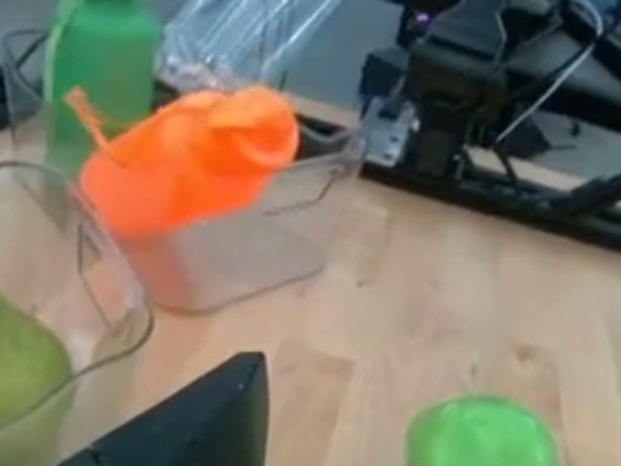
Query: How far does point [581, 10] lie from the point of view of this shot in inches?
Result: 43in
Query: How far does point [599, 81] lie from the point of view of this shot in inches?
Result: 39in
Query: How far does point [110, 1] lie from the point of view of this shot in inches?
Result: 20in
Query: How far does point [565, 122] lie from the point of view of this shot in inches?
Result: 40in
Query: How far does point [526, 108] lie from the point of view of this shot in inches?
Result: 39in
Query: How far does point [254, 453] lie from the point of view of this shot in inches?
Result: 4in
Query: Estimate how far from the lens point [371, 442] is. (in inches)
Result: 16in
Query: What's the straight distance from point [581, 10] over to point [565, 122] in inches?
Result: 8in
